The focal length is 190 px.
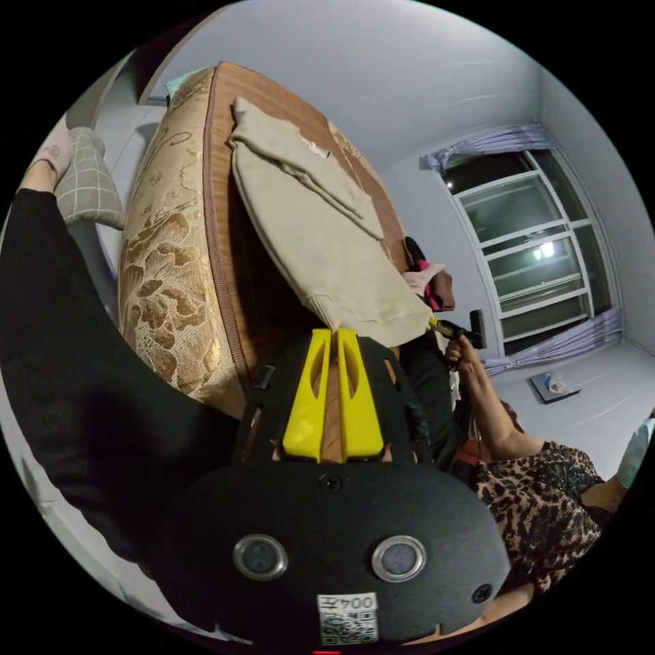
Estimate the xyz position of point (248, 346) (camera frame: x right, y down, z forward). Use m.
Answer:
(-0.103, 0.016, 0.227)

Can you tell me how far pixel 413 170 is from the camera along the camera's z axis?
71.60 inches

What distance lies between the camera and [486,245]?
1.710 m

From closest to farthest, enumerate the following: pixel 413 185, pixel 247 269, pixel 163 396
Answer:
1. pixel 163 396
2. pixel 247 269
3. pixel 413 185

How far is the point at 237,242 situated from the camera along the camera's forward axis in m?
0.230

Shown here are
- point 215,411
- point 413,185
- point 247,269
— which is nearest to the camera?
point 215,411

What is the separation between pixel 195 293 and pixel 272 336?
114 mm

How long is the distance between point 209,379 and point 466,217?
266.0cm

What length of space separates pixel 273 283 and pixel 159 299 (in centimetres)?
15.4

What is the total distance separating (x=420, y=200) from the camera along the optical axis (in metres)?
1.899

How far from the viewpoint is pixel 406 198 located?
6.488 feet

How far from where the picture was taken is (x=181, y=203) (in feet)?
0.594

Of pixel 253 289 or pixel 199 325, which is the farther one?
pixel 253 289

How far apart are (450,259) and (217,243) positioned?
234.6cm

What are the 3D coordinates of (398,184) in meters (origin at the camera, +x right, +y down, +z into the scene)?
(0.891, -1.939, 1.974)

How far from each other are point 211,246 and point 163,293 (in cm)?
8.4

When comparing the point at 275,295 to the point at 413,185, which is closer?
the point at 275,295

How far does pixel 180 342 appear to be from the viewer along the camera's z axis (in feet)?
0.586

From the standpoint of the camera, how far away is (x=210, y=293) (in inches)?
7.97

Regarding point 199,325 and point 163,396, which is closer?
point 163,396

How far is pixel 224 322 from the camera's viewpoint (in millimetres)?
210

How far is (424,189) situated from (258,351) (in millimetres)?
2730

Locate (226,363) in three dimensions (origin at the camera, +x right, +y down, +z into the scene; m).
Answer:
(-0.123, 0.035, 0.205)
